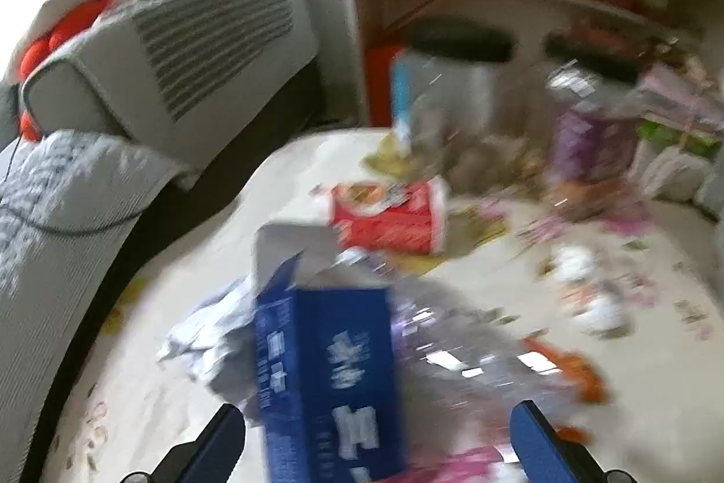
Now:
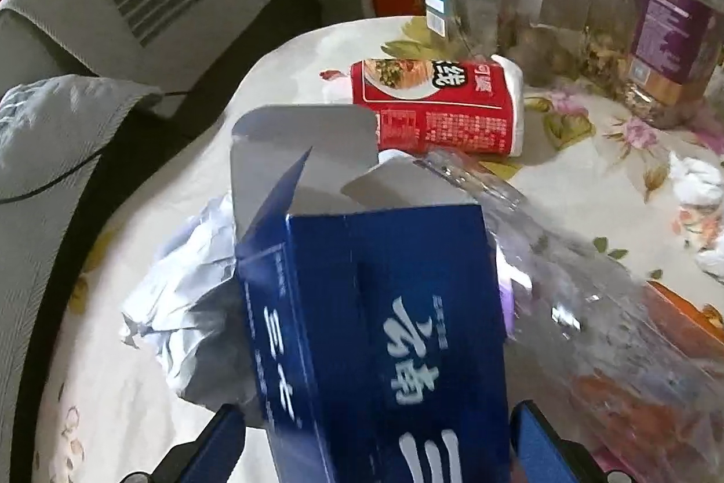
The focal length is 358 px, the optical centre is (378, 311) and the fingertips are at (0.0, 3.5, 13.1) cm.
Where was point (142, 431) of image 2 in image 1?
[160, 425]
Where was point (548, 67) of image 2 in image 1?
[485, 178]
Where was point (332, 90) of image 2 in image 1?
[317, 204]
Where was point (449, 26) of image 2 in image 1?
[409, 149]
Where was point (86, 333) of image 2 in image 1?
[119, 351]
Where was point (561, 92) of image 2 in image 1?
[492, 199]
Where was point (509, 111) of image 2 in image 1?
[433, 222]
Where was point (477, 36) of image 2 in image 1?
[428, 158]
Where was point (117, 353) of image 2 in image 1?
[147, 369]
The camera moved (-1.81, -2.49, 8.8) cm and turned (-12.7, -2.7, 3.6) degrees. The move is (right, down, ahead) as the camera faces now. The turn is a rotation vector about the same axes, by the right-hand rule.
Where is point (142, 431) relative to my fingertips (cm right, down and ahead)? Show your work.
Same point in image 1: (160, 425)
Lens distortion: large, but it has little effect on this depth
With the camera's turn undone = (160, 425) rotated by (12.7, 2.7, -3.6) degrees = (196, 352)
Shift in y = 352 - 431 = -79 px
Pixels from centre = 352 - 311 = 41 px
Depth = (focal length · move down - pixels from centre · move ahead) / shift = (358 · (-2.49) - 41 · 8.8) / (-79) = (-891.42 - 360.8) / (-79) = -1252.22 / (-79) = 15.9 cm
Right of the camera ≈ -13.2 cm
Down from the camera ≈ 6.6 cm
Offset = (right, down, depth) - fingertips = (-13.2, 6.6, 15.9) - (0.0, 3.5, 13.1) = (-13.2, 3.1, 2.8) cm
Between the fingers? no
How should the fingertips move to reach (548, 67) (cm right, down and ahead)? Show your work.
Same point in image 1: (485, 178)
Lens distortion: too large to triangulate
Depth by eye ≈ 19.5 cm
Right of the camera ≈ 12.5 cm
Down from the camera ≈ -17.9 cm
Offset = (right, down, depth) - fingertips = (12.5, -17.9, 19.5) - (0.0, 3.5, 13.1) = (12.5, -21.4, 6.4) cm
Between the fingers? no
